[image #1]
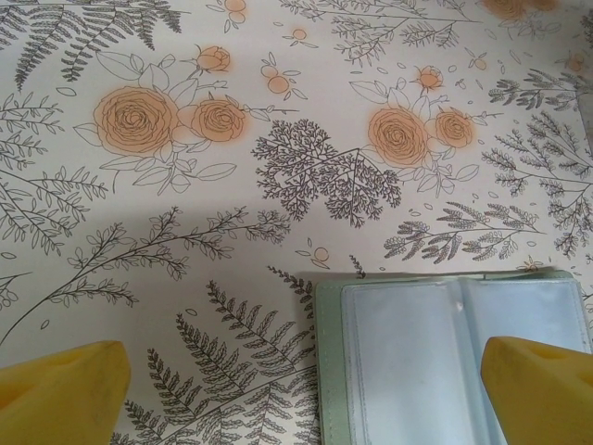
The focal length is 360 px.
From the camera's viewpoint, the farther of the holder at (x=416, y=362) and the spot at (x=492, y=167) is the spot at (x=492, y=167).
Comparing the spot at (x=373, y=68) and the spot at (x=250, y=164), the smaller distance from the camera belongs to the spot at (x=250, y=164).
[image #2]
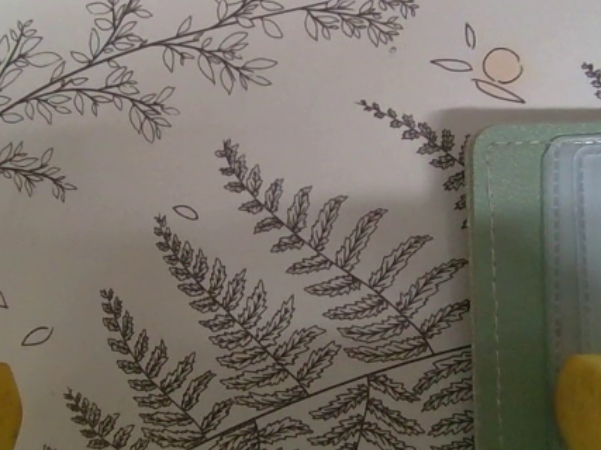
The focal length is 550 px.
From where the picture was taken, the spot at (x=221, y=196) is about 10.8 cm away.
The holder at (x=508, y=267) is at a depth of 10.1 cm.
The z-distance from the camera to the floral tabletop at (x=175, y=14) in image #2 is 10.8 cm.
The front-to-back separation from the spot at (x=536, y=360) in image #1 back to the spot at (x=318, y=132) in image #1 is 13.2 cm.
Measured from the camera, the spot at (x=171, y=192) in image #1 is 17.6 cm away.
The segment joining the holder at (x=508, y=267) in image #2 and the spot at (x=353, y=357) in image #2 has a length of 3.3 cm.
